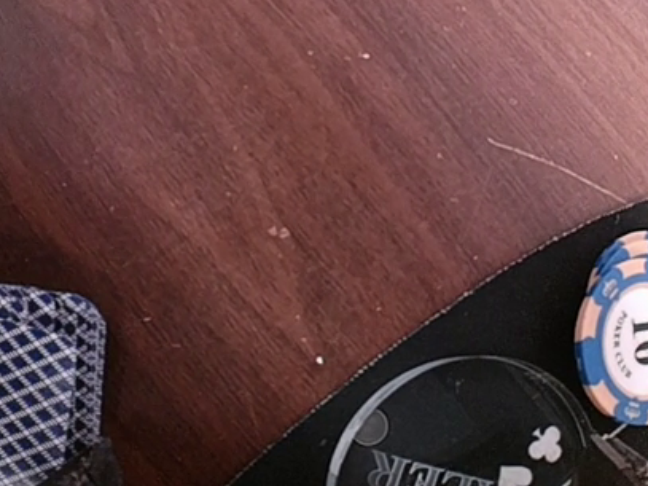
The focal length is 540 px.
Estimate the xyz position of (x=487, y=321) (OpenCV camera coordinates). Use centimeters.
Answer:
(3.6, 1.8, 11.6)

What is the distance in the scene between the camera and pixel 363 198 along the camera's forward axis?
121mm

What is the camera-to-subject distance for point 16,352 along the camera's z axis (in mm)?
88

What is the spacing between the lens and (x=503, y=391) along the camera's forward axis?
0.354 feet

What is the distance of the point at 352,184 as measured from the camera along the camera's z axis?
0.399 feet

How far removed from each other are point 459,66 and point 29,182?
0.110 meters

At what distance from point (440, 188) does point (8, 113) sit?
106 mm

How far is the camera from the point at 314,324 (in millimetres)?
114

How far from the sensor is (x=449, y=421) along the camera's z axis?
0.105 m

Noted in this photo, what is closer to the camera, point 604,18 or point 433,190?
point 433,190

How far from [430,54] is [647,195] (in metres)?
0.073

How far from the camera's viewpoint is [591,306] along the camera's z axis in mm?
110

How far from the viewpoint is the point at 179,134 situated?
0.389 feet

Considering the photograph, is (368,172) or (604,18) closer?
(368,172)

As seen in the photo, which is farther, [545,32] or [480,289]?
[545,32]

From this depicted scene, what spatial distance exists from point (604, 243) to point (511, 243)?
0.026 m

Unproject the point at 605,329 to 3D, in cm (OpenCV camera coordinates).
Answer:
(6.3, 2.0, 10.9)

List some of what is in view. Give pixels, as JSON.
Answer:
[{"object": "clear dealer disc", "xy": [465, 477]}]
